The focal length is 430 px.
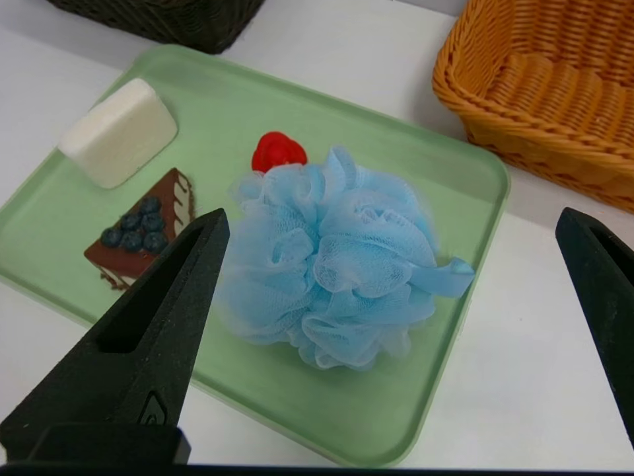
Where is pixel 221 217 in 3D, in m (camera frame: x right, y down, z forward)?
(-0.025, -0.005, 0.116)

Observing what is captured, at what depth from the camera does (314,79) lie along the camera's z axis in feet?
1.40

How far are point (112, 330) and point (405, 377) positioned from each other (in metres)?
0.25

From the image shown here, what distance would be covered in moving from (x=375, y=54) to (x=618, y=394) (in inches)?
16.34

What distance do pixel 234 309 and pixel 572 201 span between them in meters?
0.29

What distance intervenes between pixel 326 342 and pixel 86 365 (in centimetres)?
18.0

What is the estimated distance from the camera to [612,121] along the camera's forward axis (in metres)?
0.36

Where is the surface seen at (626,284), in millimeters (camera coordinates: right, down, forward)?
(63, 9, 81)

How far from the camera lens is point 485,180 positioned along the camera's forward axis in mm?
355

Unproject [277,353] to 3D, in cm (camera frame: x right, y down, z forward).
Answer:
(-2.8, 8.4, 31.3)

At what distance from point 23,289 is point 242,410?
0.653 feet

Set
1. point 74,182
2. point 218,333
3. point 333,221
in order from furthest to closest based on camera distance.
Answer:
1. point 74,182
2. point 218,333
3. point 333,221

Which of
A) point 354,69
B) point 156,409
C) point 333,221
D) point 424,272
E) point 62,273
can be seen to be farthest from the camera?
point 354,69

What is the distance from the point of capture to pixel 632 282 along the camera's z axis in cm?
8.4

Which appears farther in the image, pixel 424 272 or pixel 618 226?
pixel 618 226

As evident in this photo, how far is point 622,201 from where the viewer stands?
319 millimetres

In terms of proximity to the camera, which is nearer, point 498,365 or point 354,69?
point 498,365

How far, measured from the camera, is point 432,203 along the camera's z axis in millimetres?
351

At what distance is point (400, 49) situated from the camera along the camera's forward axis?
433mm

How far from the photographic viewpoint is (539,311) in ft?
1.00

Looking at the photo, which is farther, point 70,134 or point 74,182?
point 74,182

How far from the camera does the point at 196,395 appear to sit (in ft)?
1.02

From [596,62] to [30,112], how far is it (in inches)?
21.49
